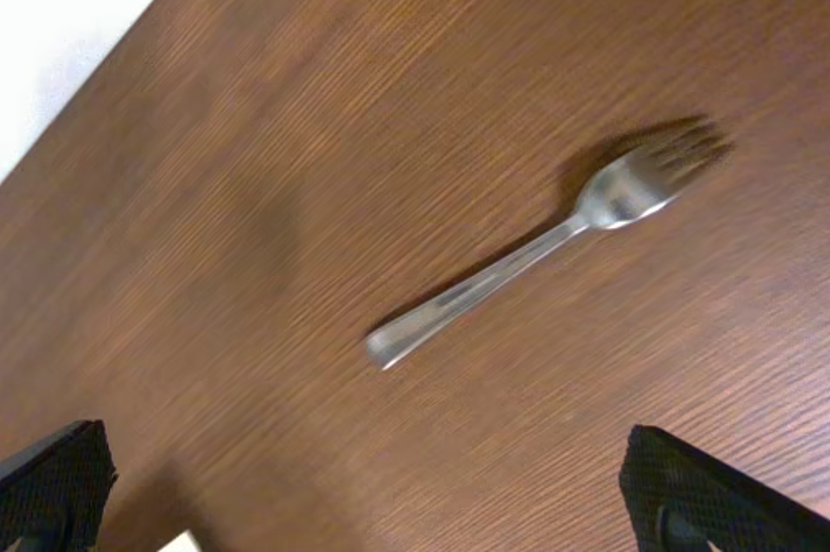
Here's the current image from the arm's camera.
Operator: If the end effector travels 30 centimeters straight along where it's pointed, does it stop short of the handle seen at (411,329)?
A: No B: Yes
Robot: A
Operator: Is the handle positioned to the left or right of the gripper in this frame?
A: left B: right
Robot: B
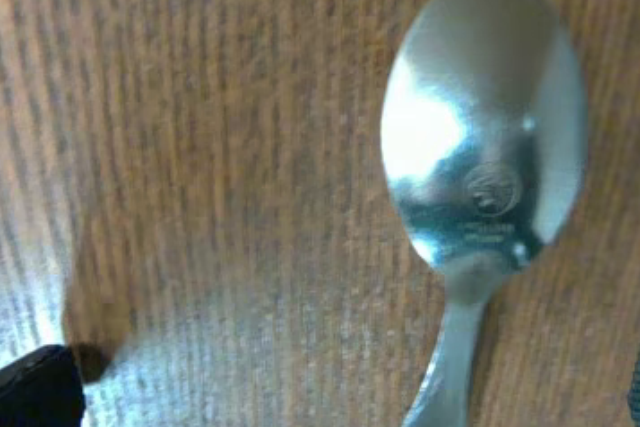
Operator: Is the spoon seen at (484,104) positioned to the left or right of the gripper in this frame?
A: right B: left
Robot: A
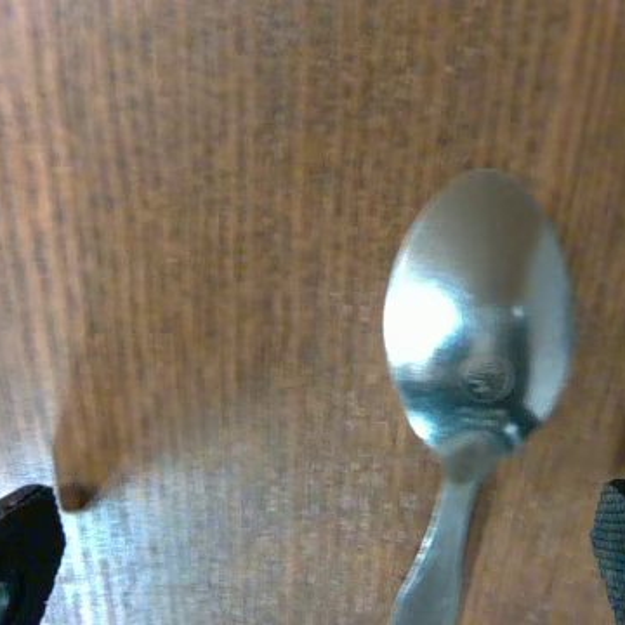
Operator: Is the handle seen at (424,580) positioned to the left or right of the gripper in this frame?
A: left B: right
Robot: B
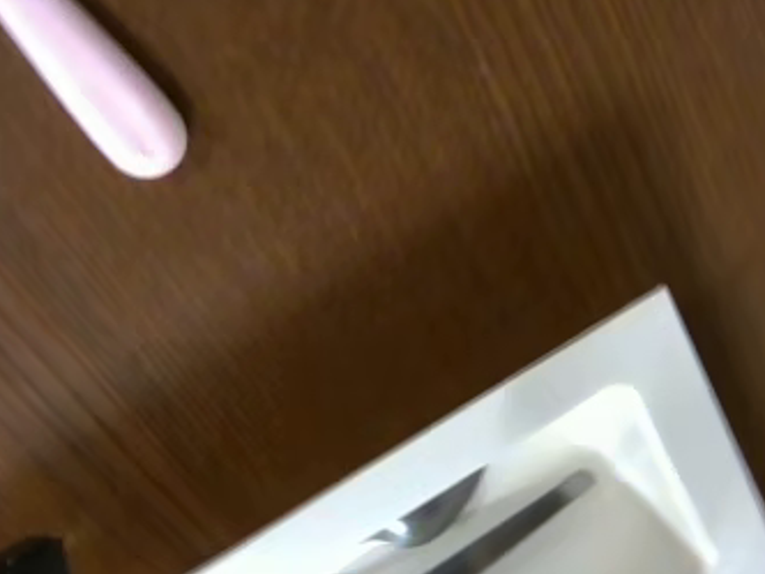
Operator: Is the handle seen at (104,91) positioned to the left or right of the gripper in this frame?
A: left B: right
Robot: A
